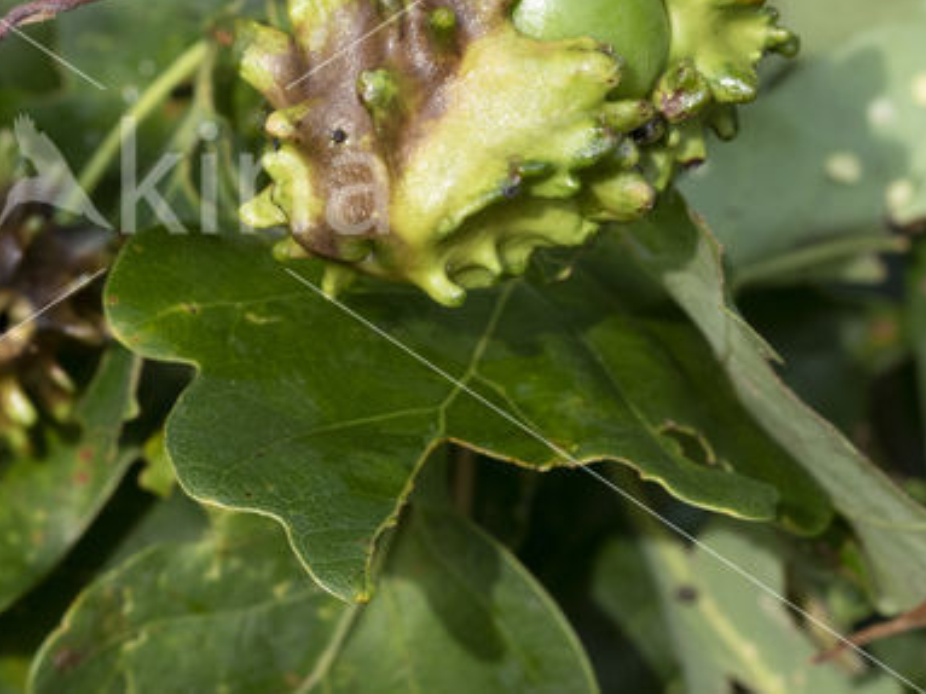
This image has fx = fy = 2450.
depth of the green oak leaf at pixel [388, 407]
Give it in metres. 0.154m
